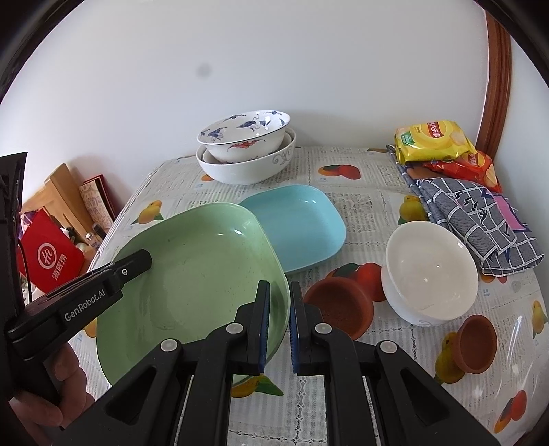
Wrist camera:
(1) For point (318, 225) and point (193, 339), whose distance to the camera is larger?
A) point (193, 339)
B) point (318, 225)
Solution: B)
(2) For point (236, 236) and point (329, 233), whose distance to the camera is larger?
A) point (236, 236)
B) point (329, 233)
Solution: B)
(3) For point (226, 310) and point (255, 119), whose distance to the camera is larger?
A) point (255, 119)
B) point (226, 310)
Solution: A)
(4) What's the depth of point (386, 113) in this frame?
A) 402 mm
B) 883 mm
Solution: A)
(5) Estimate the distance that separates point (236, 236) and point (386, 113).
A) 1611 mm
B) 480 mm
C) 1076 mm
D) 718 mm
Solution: B)
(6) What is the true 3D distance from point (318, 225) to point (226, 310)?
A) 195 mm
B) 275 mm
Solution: A)
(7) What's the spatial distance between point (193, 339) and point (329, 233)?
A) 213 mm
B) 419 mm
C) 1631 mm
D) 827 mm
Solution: A)
